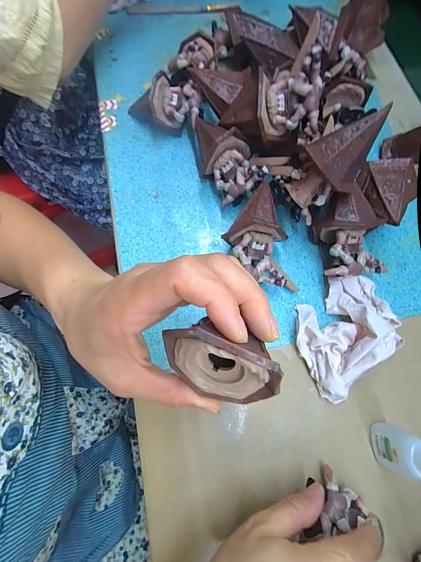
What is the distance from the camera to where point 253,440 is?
9.45 inches

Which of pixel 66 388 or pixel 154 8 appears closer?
pixel 66 388

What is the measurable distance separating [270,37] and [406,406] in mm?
442

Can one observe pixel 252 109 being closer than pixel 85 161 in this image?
Yes

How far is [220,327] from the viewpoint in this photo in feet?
0.382

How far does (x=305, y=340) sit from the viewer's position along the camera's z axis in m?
0.263

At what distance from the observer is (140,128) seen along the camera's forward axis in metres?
0.341

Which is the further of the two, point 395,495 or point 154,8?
point 154,8

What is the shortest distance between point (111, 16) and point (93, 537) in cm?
72.5

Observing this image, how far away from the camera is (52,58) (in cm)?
29.9

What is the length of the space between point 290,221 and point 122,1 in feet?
1.465

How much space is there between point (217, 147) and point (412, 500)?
37.1cm

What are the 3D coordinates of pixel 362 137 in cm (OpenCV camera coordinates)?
(12.3, -11.6, 21.2)

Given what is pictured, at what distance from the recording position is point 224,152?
0.278 meters

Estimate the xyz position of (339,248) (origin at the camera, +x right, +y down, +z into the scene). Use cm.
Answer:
(12.6, -3.2, 25.7)

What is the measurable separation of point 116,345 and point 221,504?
184 mm

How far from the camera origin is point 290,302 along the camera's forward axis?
0.918 feet

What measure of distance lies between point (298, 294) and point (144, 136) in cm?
27.4

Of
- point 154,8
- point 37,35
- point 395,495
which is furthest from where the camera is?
point 154,8

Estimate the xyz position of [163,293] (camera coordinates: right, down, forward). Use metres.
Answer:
(-0.021, 0.006, 0.117)

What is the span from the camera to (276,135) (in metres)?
0.268

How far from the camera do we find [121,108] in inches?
13.85

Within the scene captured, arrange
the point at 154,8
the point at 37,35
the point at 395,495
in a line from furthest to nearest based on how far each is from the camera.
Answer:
the point at 154,8, the point at 37,35, the point at 395,495
